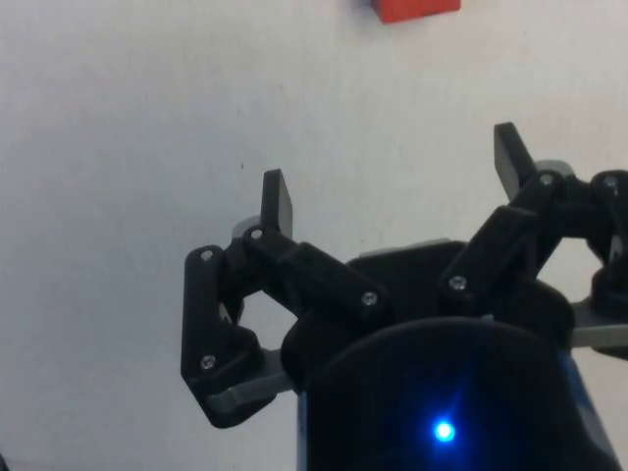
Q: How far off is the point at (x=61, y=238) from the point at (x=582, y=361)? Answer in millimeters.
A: Roughly 515 millimetres.
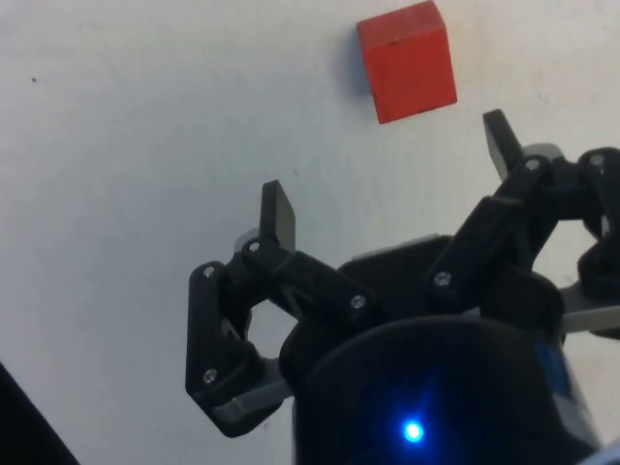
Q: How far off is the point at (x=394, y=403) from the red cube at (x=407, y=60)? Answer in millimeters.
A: Roughly 267 millimetres.
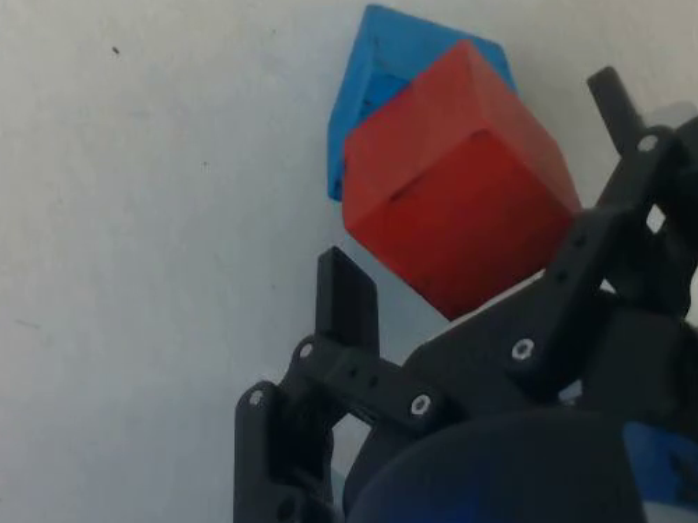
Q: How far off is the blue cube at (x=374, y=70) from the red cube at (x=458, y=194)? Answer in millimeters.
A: Roughly 58 millimetres.
